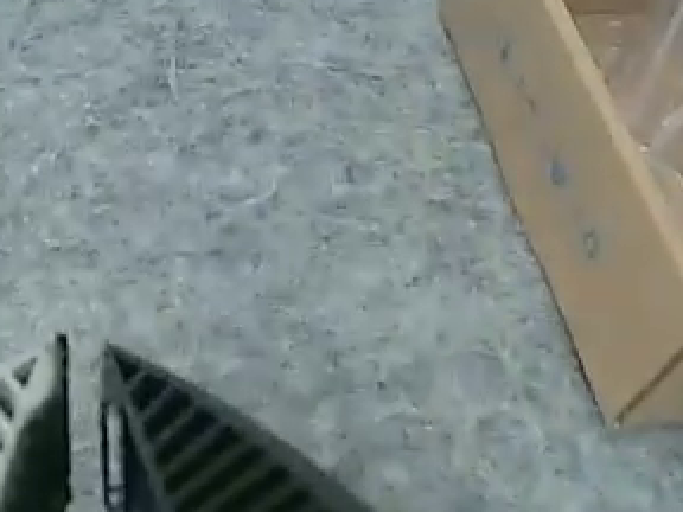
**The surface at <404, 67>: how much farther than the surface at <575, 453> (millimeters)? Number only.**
72

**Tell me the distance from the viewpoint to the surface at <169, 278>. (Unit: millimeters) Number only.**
268

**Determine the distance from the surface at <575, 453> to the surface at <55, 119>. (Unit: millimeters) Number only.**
160

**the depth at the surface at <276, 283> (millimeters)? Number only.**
273

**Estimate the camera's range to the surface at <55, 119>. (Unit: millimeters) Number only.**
291

